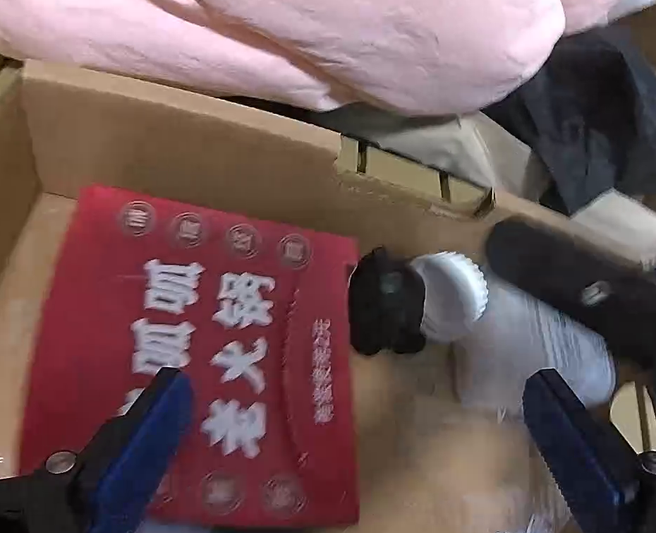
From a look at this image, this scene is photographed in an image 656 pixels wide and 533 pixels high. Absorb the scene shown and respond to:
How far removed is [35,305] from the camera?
0.139m

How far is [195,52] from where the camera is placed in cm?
17.4

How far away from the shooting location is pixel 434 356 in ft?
0.644

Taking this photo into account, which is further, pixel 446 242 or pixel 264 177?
pixel 446 242

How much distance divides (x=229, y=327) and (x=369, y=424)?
7.4cm

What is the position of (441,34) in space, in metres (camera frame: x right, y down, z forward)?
(0.052, -0.107, 0.176)

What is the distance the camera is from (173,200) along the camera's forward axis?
144 millimetres

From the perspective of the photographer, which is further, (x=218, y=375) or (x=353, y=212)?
(x=353, y=212)

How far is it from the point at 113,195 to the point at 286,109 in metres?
0.134

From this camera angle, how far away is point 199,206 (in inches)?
5.77

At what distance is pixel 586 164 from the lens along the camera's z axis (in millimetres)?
289

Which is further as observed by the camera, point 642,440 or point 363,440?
point 642,440

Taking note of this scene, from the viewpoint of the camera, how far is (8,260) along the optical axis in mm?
135

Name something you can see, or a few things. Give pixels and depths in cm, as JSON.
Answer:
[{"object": "red carton", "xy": [219, 354], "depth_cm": 12.8}, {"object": "black ball", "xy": [386, 313], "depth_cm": 17.1}]

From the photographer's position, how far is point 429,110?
0.766ft

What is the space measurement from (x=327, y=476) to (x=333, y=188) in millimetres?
98

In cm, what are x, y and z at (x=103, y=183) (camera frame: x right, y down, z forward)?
(-8.7, -3.1, 15.0)

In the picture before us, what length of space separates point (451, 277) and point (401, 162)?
11.3cm
